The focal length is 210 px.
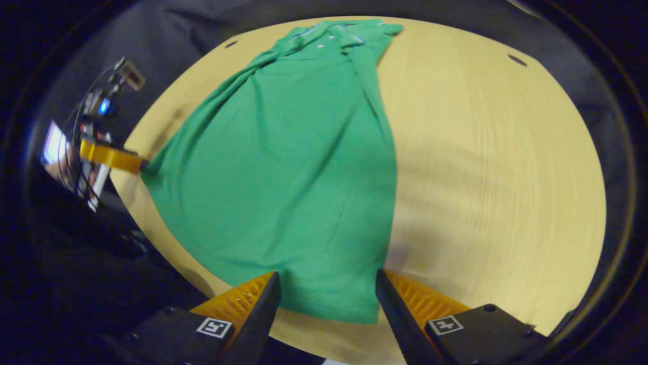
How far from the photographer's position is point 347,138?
186 mm

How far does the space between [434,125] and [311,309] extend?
0.219m

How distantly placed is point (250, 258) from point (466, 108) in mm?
282

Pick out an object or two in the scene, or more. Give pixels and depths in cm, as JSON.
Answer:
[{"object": "shirt", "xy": [294, 169], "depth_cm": 18.8}]

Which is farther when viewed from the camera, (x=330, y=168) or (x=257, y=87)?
(x=257, y=87)

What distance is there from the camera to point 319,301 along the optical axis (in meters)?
0.136

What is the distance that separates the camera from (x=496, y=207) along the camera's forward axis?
0.128 metres

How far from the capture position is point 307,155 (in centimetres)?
18.9

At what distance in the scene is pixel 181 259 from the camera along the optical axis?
0.191m

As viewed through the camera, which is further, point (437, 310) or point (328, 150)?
point (328, 150)

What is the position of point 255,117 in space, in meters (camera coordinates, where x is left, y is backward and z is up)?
(0.083, -0.228, 0.090)

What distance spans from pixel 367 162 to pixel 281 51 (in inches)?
11.70

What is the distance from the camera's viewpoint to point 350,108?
0.199m

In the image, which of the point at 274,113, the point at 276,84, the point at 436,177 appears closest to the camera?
the point at 436,177

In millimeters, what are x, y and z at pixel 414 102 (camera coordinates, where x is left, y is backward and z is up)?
(-97, -188, 99)

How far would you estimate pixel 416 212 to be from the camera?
14.6cm

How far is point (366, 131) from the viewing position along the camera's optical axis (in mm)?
184

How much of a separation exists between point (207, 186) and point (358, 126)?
0.182 m
